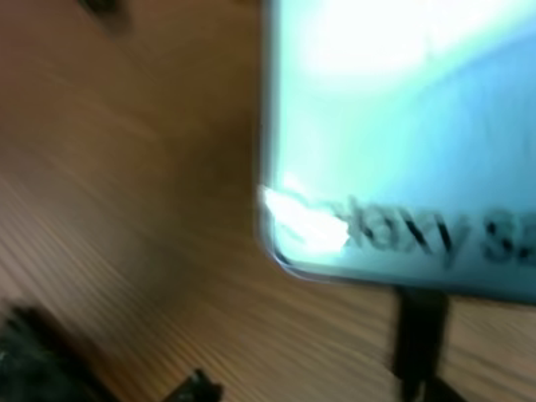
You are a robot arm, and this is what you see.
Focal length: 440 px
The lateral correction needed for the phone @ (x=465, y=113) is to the right.
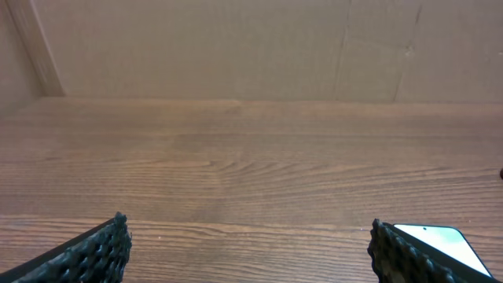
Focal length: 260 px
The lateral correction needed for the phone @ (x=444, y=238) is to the right.
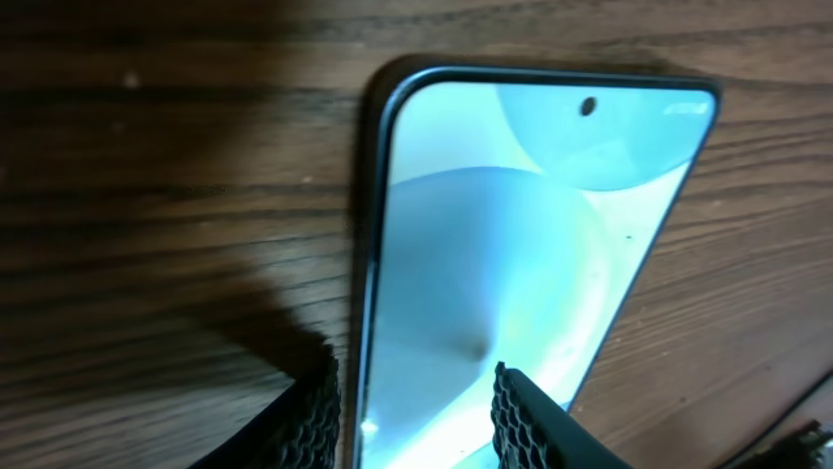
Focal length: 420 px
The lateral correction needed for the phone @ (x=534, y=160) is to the right.
